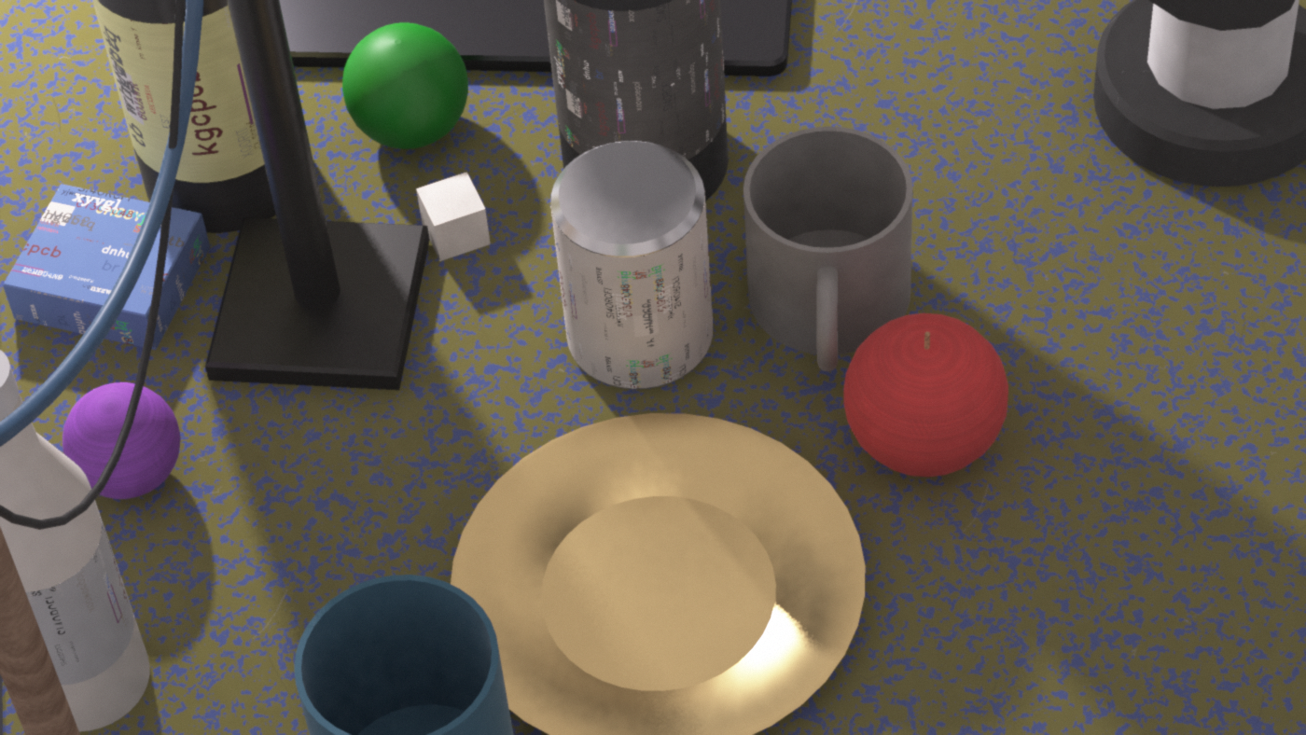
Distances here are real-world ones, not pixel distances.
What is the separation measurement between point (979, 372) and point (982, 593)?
0.342ft

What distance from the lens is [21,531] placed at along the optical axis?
4.228 ft

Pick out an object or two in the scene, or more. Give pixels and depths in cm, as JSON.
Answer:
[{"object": "plate", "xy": [663, 578], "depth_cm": 143.5}, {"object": "ball", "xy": [405, 86], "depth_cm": 157.2}]

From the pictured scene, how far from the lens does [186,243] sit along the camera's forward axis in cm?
155.3

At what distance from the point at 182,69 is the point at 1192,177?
1.843ft

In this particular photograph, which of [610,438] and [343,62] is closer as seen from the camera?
[610,438]

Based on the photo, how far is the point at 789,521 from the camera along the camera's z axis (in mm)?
1444

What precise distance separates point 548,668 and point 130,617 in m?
0.193

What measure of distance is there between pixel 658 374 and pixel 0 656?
494 mm

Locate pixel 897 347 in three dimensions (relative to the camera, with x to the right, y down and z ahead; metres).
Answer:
(0.116, -0.009, 1.429)

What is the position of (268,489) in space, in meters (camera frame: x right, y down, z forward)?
(-0.189, 0.060, 1.486)

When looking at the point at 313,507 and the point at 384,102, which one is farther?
the point at 384,102

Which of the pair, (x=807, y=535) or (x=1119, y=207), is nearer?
(x=807, y=535)

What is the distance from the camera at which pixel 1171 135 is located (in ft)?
5.098

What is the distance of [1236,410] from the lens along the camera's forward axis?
1.483 metres

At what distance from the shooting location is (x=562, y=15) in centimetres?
148.3

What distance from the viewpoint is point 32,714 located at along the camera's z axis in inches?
43.52

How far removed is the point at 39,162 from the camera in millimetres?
1631
